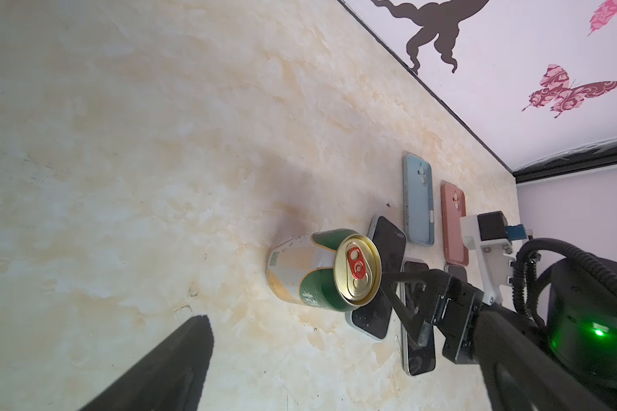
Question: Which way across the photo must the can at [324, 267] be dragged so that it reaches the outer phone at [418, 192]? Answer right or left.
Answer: Right.

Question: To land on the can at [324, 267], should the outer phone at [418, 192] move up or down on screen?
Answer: Down.

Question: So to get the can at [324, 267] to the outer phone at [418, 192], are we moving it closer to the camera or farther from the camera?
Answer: Farther.

